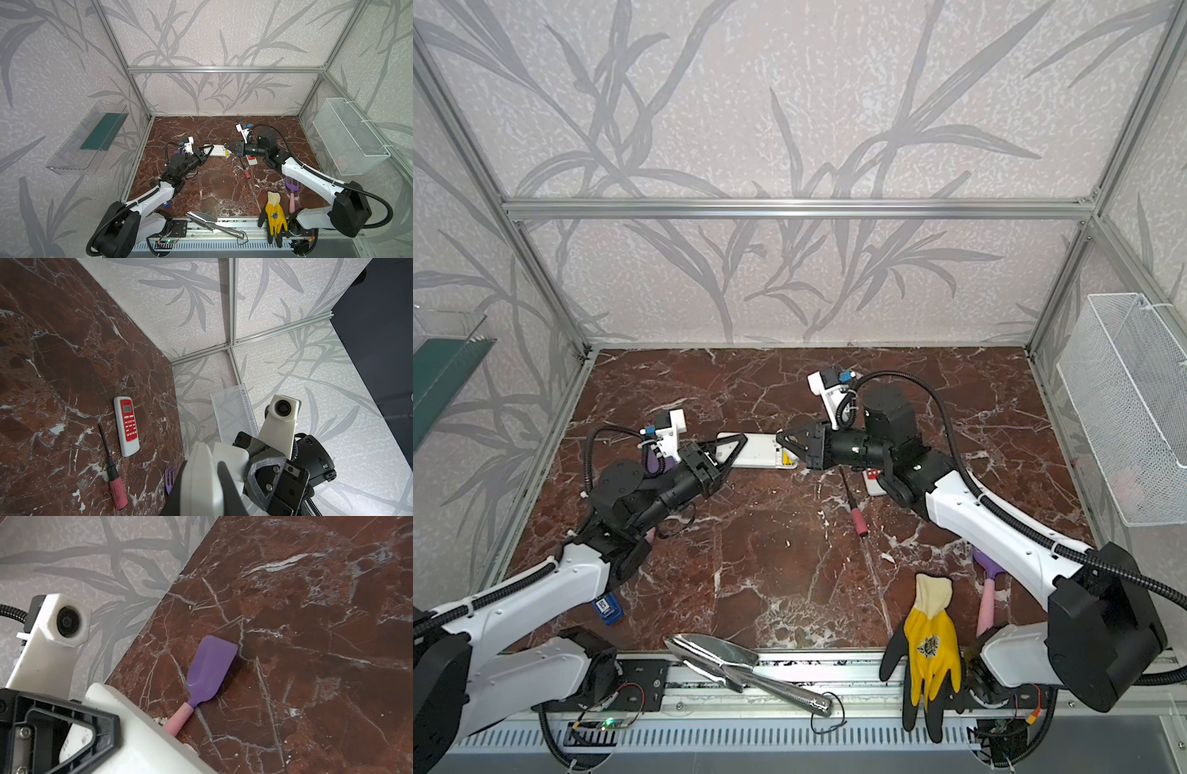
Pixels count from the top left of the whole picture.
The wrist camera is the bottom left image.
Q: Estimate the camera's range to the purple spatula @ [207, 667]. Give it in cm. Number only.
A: 46.4
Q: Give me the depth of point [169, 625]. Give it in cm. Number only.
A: 60.5
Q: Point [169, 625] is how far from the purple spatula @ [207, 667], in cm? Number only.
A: 17.2
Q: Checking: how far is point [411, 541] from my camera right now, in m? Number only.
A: 0.422
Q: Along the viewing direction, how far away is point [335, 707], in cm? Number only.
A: 36.4
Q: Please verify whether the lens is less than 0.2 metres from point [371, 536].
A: No.
